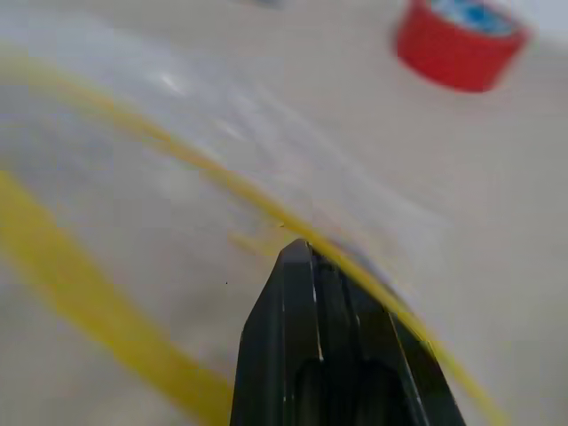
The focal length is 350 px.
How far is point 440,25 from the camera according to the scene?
0.305 meters

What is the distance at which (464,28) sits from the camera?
292mm

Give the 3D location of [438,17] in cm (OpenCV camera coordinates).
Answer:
(14.0, -17.1, 30.5)

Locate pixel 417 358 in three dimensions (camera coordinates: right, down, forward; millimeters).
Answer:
(24, 25, 61)

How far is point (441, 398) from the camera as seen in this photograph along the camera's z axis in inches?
2.20

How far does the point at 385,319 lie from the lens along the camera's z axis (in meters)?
0.065

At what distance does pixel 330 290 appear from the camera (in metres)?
0.069

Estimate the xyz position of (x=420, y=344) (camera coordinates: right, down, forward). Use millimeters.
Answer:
(25, 24, 63)

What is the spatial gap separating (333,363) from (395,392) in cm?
1.1

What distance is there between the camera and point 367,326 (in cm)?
6.3

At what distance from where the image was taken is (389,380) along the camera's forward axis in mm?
58

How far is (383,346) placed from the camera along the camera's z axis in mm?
61

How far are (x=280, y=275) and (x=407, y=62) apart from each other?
1.045 feet

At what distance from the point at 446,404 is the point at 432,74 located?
32.1cm

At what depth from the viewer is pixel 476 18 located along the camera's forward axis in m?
0.301

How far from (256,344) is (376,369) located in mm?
21
